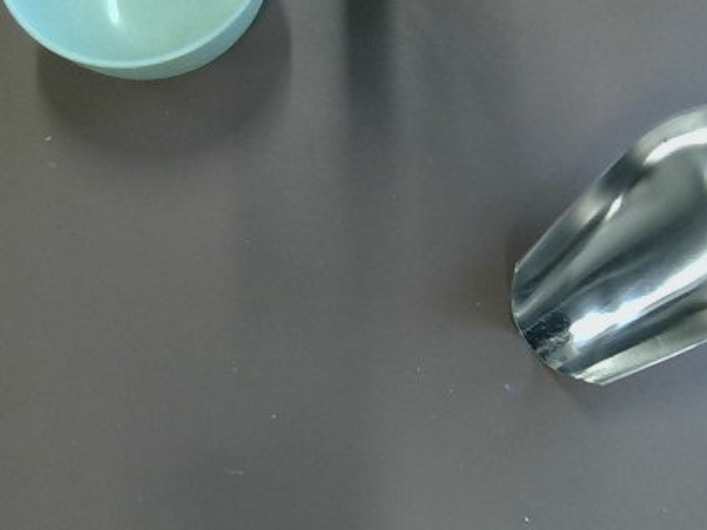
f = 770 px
In camera coordinates, the surface at 96,489 has a depth of 38 cm.
The camera's distance to the surface at 517,263 comes out to 37 cm.
The surface at 373,482 lies at roughly 37 cm from the camera.
The surface at 398,77 sits 41 cm from the camera.
Along the camera's viewing axis, the surface at 191,377 is 39 cm out.
The depth of the surface at 40,157 is 41 cm.
The z-distance from the camera to the surface at 401,361 is 38 cm.
